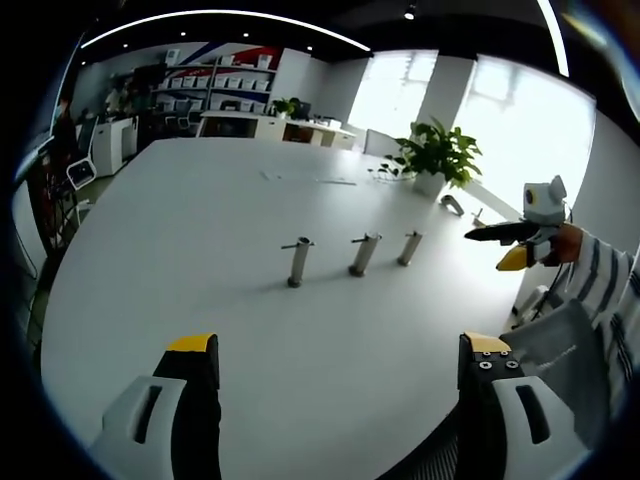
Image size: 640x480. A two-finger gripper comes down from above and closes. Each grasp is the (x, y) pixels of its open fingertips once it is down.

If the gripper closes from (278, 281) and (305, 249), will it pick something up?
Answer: Yes

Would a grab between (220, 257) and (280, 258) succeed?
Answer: No

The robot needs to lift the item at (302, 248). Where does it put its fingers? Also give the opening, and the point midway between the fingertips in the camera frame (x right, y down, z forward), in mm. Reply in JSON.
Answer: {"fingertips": [[263, 262], [323, 265]], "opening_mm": 68, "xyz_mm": [-44, 21, 231]}

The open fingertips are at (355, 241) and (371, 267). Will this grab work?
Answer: Yes

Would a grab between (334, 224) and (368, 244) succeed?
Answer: No

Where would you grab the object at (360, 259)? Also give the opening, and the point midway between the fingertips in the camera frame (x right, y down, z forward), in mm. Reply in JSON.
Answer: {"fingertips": [[346, 241], [384, 264]], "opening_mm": 61, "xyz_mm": [42, 11, 288]}

